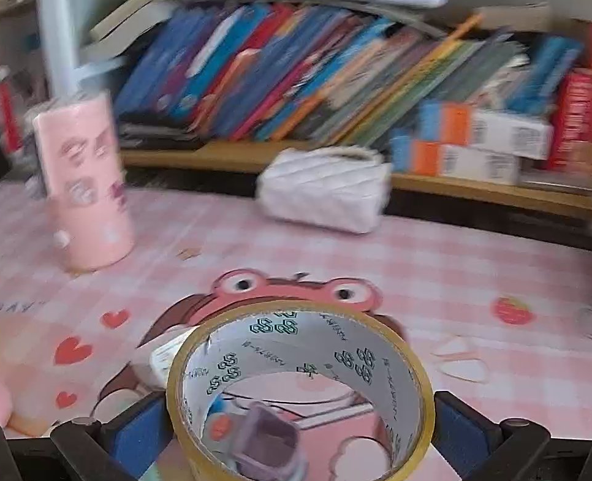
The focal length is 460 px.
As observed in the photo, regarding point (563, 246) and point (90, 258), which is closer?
point (90, 258)

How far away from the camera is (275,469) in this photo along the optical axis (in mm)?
197

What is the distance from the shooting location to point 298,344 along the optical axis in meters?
0.163

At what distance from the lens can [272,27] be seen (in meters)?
0.528

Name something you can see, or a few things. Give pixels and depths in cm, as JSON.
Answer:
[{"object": "yellow tape roll", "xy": [303, 409], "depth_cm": 27.3}]

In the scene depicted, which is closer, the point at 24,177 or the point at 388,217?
the point at 388,217

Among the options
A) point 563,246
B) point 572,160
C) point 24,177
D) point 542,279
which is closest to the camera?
point 542,279

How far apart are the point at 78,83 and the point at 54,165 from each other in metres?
0.266

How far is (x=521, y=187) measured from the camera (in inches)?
18.85

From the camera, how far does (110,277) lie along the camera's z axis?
40.5 cm

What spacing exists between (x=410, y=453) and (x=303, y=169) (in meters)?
0.382

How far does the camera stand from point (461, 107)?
458mm

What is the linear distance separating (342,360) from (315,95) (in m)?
0.454

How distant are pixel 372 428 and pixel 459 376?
0.078m

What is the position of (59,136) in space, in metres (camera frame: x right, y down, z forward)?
(-0.201, -0.094, 0.349)

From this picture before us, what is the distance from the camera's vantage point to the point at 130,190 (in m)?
0.581

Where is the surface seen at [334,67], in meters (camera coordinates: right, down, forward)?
(0.046, -0.211, 0.527)

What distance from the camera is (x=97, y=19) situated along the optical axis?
0.576 m
